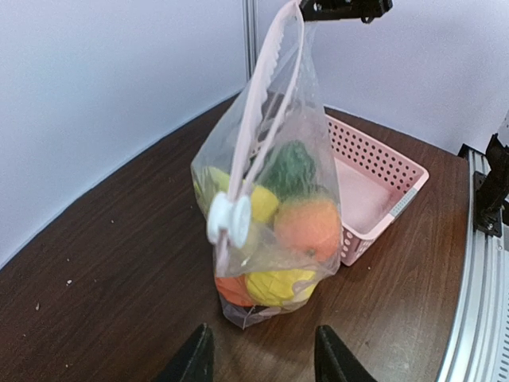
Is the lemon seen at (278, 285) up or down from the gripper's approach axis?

For pointing at the lemon seen at (278, 285), the required vertical shift in the gripper frame is down.

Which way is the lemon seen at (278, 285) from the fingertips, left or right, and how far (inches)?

The left/right gap between the gripper fingers and the lemon seen at (278, 285) measures 0.5 inches to the right.

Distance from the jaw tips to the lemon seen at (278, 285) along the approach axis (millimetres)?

The fingertips would come level with the lemon seen at (278, 285) after a forward move of 118 millimetres.

